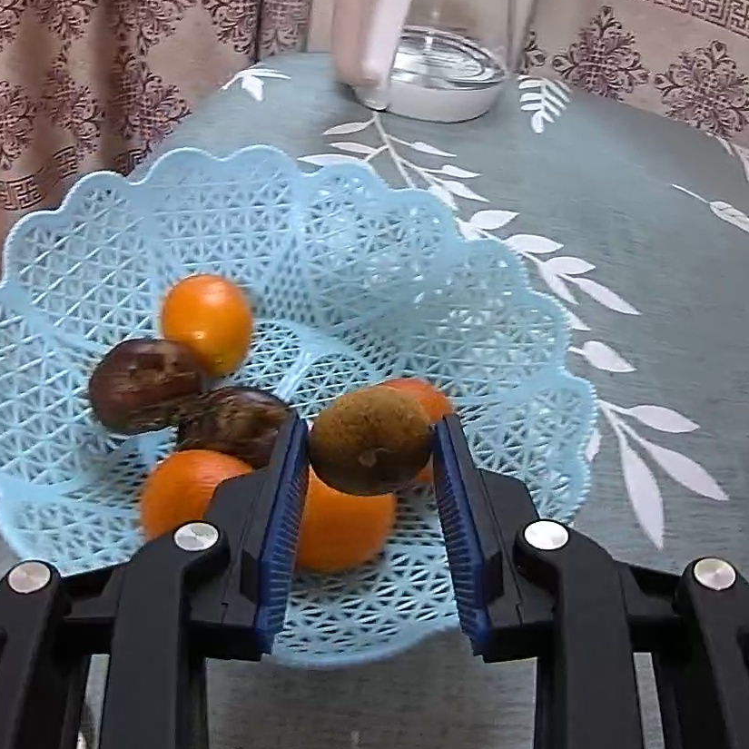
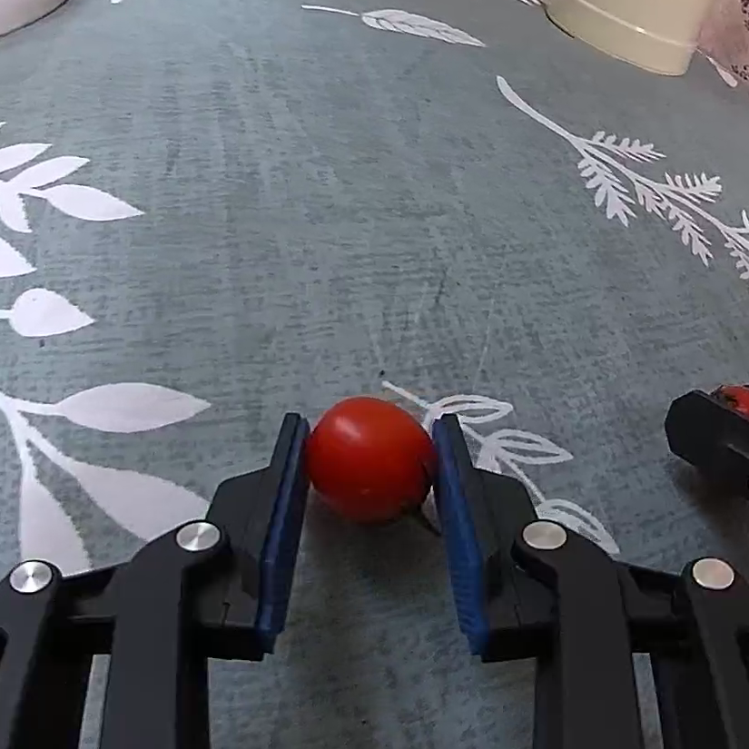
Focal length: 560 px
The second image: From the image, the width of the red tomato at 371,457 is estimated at 2.7 cm.
